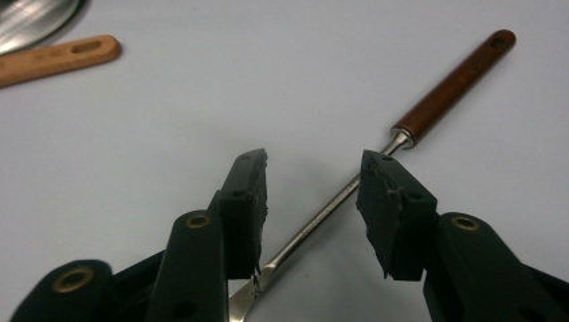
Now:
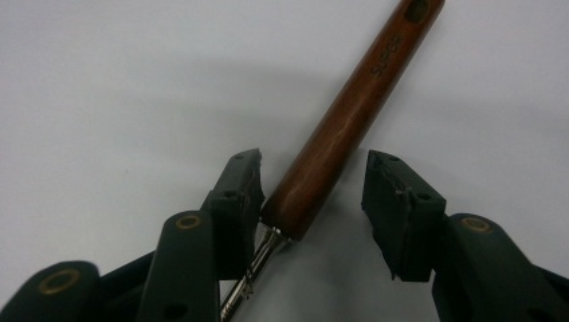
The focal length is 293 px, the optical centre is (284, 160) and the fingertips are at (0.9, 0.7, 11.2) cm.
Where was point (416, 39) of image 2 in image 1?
[496, 58]
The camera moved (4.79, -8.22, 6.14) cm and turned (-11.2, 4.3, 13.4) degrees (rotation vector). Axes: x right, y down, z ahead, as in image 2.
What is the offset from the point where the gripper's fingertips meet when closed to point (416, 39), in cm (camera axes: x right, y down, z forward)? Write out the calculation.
In image 1: (496, 58)
Lens distortion: small
Corrected for the turn = (496, 58) rotated by (11.2, -4.3, -13.4) degrees = (448, -53)
Parallax in y = -53 − 39 = -92 px
Pixels from centre = -53 − 160 = -213 px
Depth = (focal length × move down − pixels from centre × move ahead) ÷ parallax = (293 × (-8.22) − (-213) × 6.14) ÷ (-92) = (-2408.46 − (-1307.82)) ÷ (-92) = -1100.64 ÷ (-92) = 12.0 cm
Right of the camera = (x − centre x) × depth ÷ focal length = (416 − 284) × 12.0 ÷ 293 = 5.4 cm
Down from the camera = (y − centre y) × depth ÷ focal length = (39 − 160) × 12.0 ÷ 293 = -5.0 cm
Offset = (right, down, depth) − fingertips = (5.4, -5.0, 12.0) − (0.9, 0.7, 11.2) = (4.5, -5.7, 0.8) cm
Would the fingertips close on that exact spot? no
